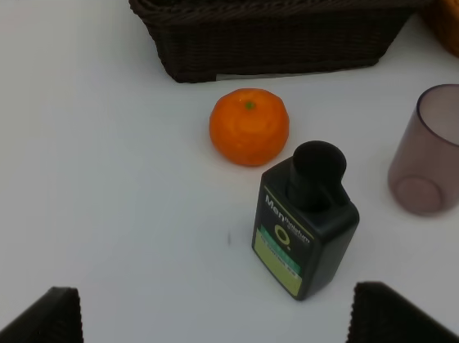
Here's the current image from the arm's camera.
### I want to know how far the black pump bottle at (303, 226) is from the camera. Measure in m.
0.318

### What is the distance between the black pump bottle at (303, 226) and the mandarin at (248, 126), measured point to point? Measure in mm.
143

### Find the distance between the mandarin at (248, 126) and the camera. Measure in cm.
43.6

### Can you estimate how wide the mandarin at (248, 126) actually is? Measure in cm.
7.2

